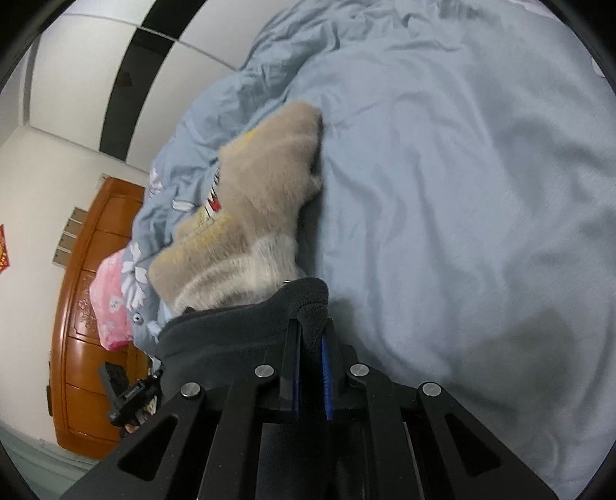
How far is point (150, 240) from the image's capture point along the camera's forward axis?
0.49 meters

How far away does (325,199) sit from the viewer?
185mm

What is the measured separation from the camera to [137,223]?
0.49m

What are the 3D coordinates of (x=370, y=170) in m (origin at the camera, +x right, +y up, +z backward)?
(0.045, 0.066, -0.155)

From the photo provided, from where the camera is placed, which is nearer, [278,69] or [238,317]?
[238,317]

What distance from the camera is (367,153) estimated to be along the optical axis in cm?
16.1

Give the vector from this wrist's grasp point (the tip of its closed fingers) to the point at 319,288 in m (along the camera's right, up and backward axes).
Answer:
(0.005, 0.024, 0.008)

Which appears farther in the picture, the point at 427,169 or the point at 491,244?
the point at 427,169

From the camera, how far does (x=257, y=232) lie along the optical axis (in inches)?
6.09

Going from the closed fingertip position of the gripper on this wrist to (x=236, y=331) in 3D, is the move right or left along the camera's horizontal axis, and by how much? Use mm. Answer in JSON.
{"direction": "left", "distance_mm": 42}

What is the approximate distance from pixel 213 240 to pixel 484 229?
0.19 m

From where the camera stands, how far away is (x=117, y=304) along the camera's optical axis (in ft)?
1.71

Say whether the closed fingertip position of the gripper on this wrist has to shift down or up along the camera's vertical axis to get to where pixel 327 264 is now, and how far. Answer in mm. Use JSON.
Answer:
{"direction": "up", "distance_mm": 36}

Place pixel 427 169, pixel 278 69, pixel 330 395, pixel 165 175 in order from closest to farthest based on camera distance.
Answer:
1. pixel 330 395
2. pixel 427 169
3. pixel 278 69
4. pixel 165 175

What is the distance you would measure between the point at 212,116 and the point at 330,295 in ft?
1.58

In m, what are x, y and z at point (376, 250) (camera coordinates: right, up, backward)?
(0.041, 0.008, -0.138)

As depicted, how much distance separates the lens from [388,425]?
5.2cm

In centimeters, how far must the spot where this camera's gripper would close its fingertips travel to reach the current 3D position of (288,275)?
4.1

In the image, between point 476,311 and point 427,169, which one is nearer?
point 476,311

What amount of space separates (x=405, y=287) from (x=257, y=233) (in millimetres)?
99

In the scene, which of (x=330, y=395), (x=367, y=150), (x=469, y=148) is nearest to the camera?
(x=330, y=395)

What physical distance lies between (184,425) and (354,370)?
60 millimetres

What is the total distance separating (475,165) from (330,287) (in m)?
0.12

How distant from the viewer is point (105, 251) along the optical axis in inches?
38.55

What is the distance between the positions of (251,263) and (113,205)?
59.43 inches

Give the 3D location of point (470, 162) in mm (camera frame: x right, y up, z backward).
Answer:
(90, 56, -99)

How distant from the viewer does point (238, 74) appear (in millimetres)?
353
